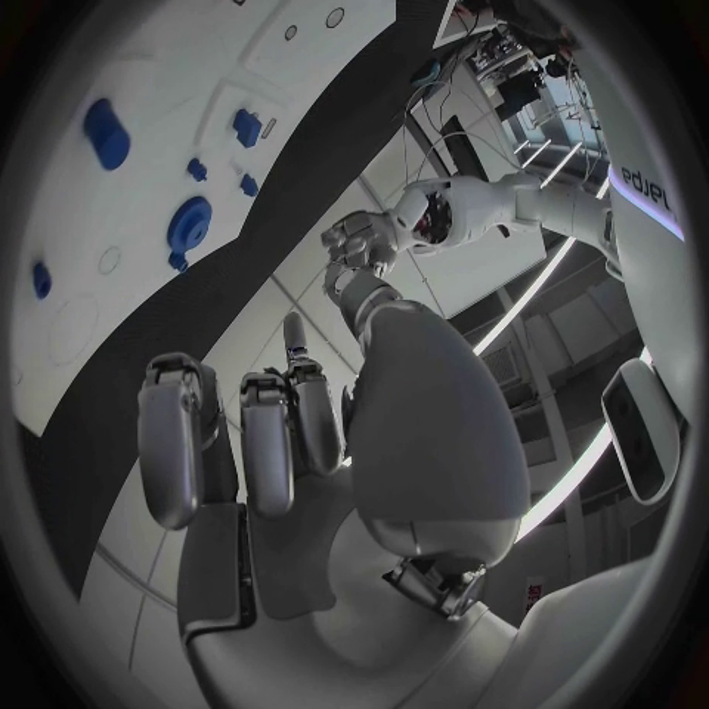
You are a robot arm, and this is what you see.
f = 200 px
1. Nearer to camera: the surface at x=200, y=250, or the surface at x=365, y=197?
The surface at x=200, y=250.
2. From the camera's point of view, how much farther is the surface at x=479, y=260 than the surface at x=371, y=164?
6.9 inches.
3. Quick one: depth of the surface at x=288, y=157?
11.1 inches.
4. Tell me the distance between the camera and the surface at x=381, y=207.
49.5 inches.
